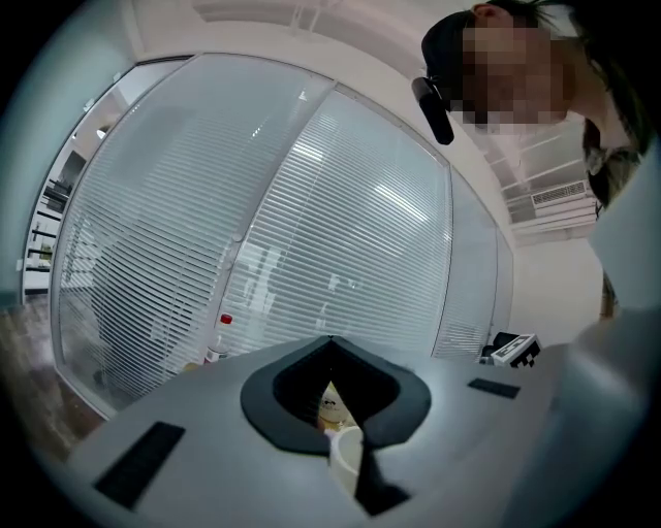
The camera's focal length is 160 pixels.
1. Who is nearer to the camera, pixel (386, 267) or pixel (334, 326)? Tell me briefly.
Pixel (334, 326) is closer.
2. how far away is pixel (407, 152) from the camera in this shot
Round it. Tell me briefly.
Close to 84 centimeters.
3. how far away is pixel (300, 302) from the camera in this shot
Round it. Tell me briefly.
I'd estimate 53 centimeters.
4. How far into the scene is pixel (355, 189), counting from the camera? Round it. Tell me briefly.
That's 65 centimeters.
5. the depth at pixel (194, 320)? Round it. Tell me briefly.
It's about 39 centimeters away.
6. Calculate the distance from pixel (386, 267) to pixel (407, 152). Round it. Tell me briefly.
~81 centimeters
